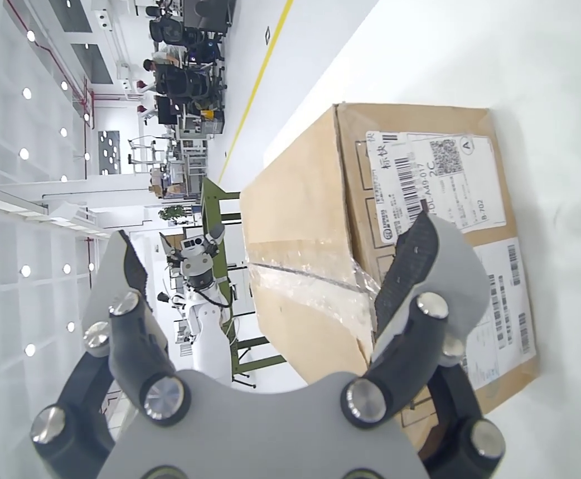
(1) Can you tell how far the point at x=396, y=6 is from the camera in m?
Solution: 0.277
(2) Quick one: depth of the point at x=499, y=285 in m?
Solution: 0.201
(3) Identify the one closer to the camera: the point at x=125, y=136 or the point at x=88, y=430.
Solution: point at x=88, y=430
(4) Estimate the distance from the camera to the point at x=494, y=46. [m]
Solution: 0.203
